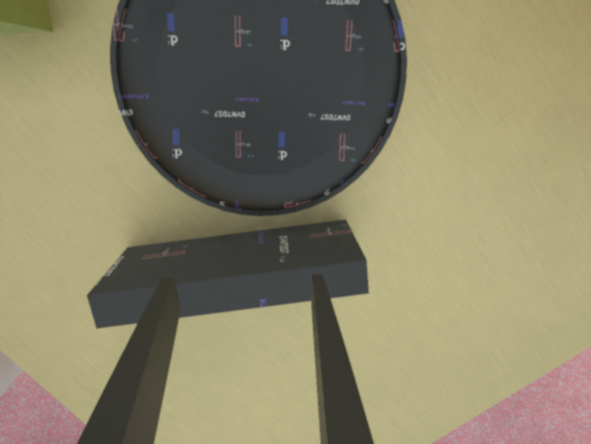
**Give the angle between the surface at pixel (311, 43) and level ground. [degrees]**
0°

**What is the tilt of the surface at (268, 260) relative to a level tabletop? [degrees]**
90°

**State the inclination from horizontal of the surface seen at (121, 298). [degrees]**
0°

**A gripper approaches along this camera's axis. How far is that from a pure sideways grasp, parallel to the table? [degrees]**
72°

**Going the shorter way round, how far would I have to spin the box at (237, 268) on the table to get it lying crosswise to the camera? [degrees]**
7°

